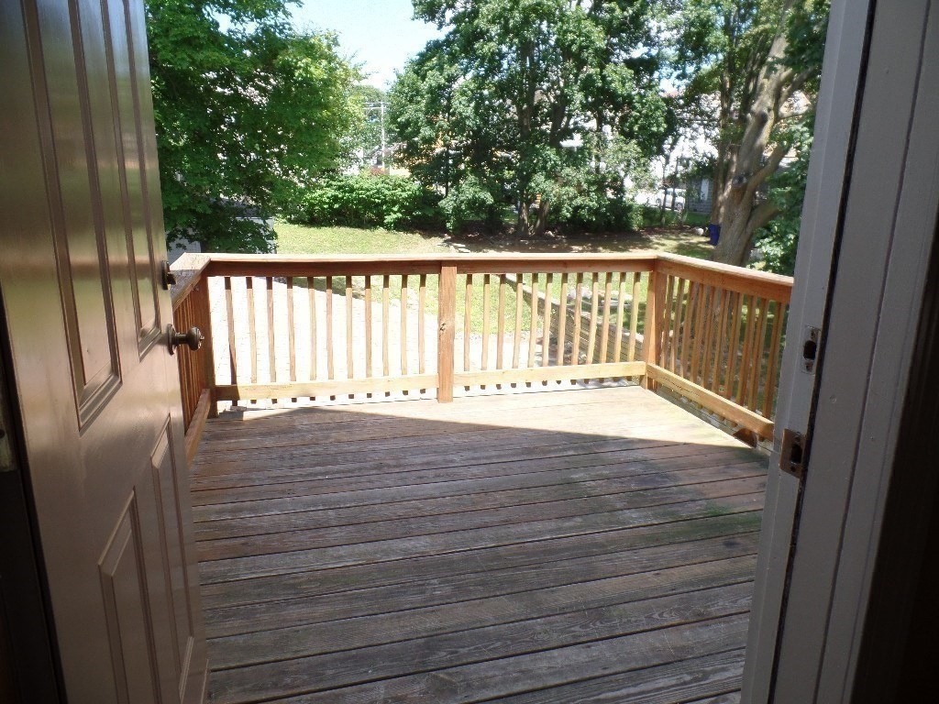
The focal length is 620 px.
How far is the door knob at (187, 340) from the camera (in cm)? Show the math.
Opposite edges: (167, 339), (203, 339)
Physical span ~ 7.9 cm
Span in pixels = 203 - 167 = 36 px
Depth = focal length * physical span / span in pixels = 620 * 7.9 / 36 = 136.1 cm
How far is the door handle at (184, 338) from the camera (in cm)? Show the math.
Opposite edges: (167, 339), (202, 339)
Physical span ~ 7.9 cm
Span in pixels = 202 - 167 = 35 px
Depth = focal length * physical span / span in pixels = 620 * 7.9 / 35 = 139.9 cm
